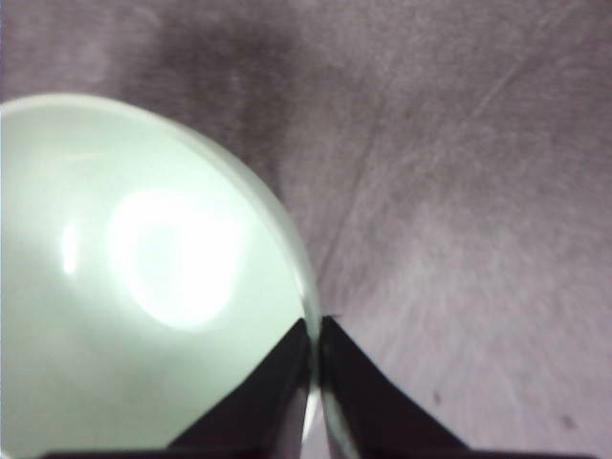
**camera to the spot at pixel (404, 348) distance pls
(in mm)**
Roughly 182 mm.

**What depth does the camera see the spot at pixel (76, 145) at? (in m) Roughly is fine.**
Roughly 0.13 m.

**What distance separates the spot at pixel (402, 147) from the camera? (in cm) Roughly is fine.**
Roughly 16 cm.

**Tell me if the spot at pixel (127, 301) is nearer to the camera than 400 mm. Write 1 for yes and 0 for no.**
1

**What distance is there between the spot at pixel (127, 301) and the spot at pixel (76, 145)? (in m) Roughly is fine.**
Roughly 0.06 m.

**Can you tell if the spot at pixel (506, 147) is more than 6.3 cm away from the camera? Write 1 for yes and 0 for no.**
1

